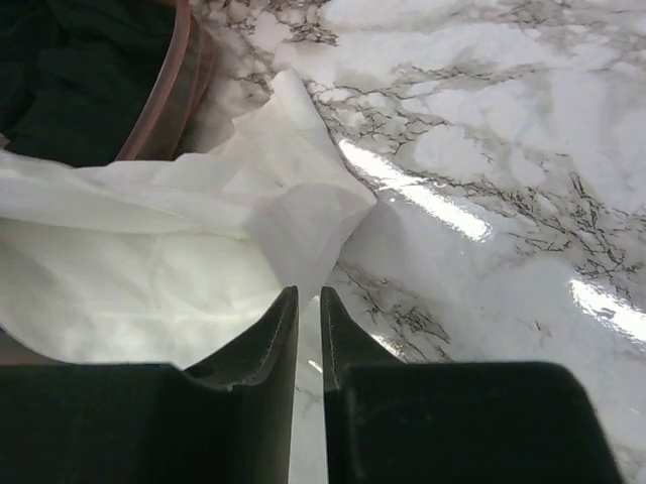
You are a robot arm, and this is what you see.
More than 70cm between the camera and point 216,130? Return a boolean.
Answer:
False
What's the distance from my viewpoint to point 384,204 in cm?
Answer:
35.5
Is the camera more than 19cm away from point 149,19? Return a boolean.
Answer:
True
